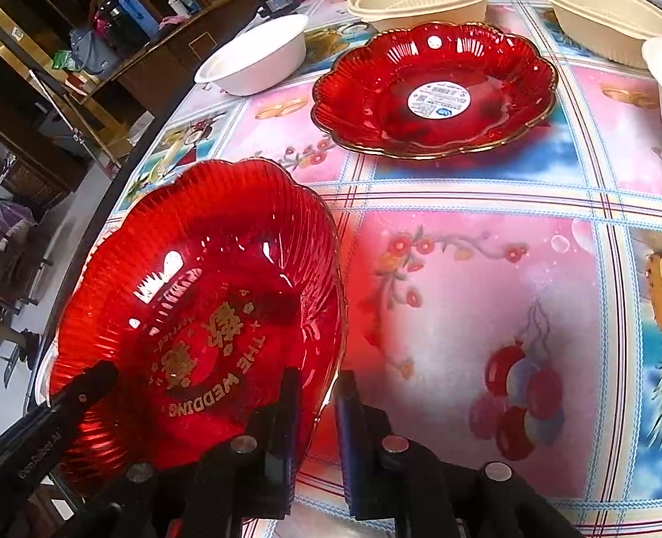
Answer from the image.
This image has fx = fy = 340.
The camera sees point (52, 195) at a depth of 2820 mm.
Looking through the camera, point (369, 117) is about 214 mm away.
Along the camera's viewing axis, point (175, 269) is 204 mm out.
